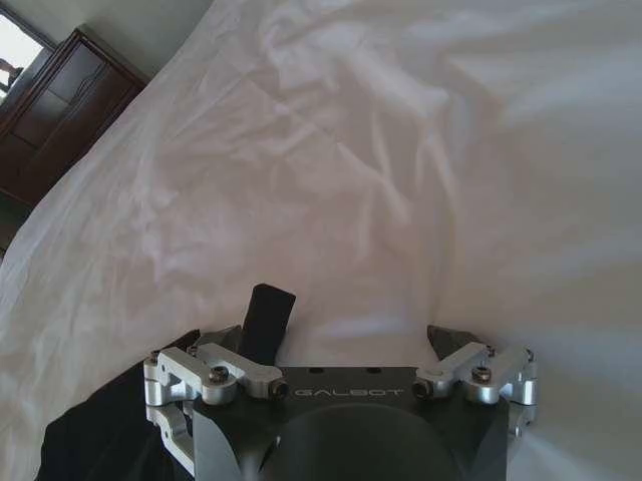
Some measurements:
camera depth of the spot at pixel <142, 96>:
1158 millimeters
spatial distance the spot at pixel <142, 96> to the spot at pixel <571, 360>:
1267 millimeters
distance camera to the spot at pixel <571, 360>:
169 millimeters
the spot at pixel <247, 146> compared to the spot at pixel <155, 465>, nearer:
the spot at pixel <155, 465>
